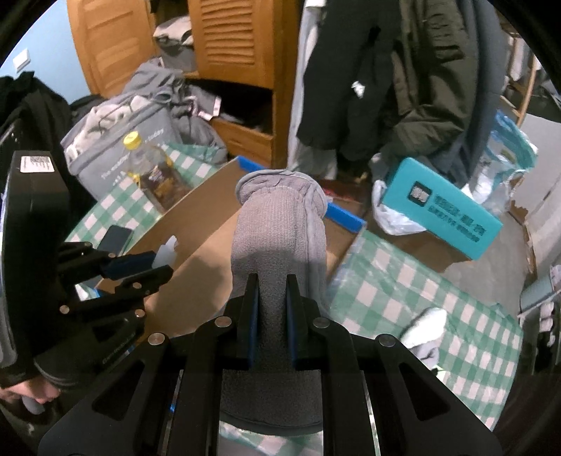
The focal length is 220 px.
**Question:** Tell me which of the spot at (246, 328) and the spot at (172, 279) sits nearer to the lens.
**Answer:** the spot at (246, 328)

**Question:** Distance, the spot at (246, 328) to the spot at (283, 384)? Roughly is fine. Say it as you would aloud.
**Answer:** five centimetres

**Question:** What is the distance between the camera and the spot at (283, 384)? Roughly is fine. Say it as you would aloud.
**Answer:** nine centimetres

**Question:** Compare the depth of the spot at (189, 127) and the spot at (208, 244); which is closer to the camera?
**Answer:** the spot at (208, 244)

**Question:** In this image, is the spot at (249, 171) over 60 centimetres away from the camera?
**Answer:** no

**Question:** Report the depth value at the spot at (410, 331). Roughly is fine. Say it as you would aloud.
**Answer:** twenty-six centimetres

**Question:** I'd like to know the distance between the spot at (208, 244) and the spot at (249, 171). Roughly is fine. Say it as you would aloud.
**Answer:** fifteen centimetres

